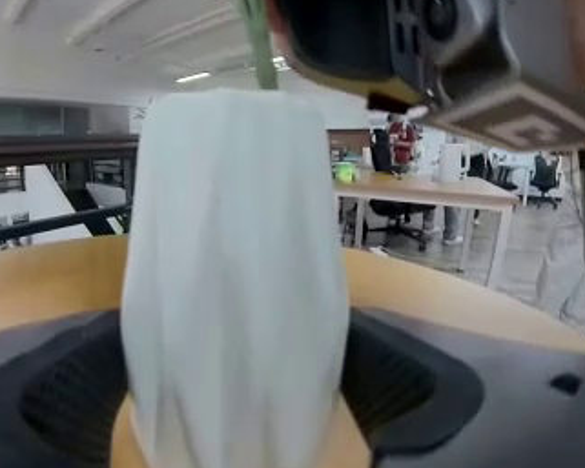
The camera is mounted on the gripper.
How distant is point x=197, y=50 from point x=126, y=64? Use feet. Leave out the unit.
6.4
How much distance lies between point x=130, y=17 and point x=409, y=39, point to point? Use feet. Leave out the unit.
18.3
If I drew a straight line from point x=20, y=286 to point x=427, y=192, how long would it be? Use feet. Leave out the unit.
5.1
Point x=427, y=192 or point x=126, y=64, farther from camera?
point x=126, y=64
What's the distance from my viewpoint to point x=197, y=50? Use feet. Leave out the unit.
15.7
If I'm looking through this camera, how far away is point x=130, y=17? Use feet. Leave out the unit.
10.7
